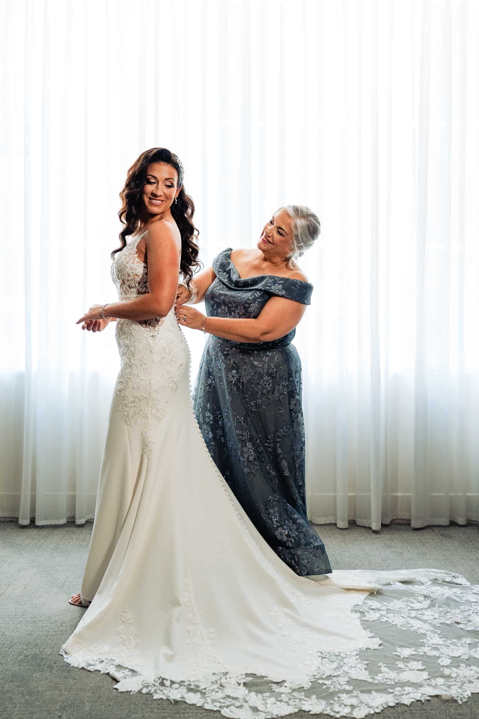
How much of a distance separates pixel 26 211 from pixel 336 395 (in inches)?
80.0

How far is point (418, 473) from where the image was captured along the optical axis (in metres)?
3.72

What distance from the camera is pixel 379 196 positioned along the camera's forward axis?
3707 millimetres

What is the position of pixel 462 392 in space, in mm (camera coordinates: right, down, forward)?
(1303, 192, 3760)

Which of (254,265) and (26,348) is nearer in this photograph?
(254,265)

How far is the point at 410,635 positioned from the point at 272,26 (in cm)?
313

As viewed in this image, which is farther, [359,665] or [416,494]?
[416,494]

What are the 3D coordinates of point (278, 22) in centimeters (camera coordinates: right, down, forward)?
(21, -187, 356)

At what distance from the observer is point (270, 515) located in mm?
2721

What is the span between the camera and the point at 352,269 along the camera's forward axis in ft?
12.1

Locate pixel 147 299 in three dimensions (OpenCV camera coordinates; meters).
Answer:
(-0.33, -0.21, 2.27)

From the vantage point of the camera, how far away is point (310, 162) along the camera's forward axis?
12.1 feet

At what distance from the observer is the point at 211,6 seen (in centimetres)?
358

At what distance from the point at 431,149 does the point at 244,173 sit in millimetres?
1095

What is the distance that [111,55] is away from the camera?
358 centimetres

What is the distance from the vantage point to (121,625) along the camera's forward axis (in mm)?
2141

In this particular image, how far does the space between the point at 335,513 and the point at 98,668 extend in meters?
2.03

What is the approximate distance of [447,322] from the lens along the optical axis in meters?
3.74

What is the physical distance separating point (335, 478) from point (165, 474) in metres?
1.70

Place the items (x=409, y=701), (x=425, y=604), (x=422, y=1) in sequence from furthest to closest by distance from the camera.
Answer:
(x=422, y=1) > (x=425, y=604) > (x=409, y=701)

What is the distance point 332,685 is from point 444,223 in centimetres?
265

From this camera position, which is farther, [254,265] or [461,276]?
[461,276]

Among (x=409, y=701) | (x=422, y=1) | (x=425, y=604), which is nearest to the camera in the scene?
(x=409, y=701)
